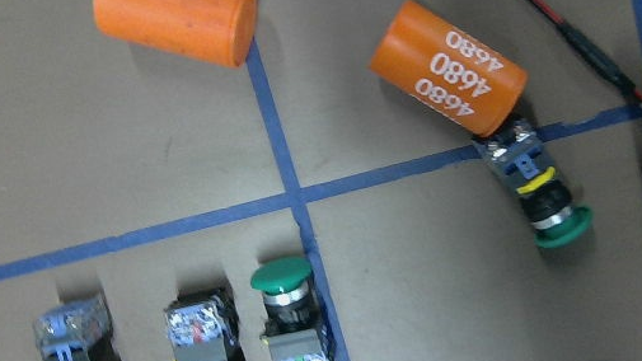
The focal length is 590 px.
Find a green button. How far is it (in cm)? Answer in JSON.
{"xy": [281, 275], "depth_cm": 35.9}
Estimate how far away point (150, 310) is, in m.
0.394
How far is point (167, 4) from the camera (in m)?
0.325
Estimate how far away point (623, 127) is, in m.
0.372
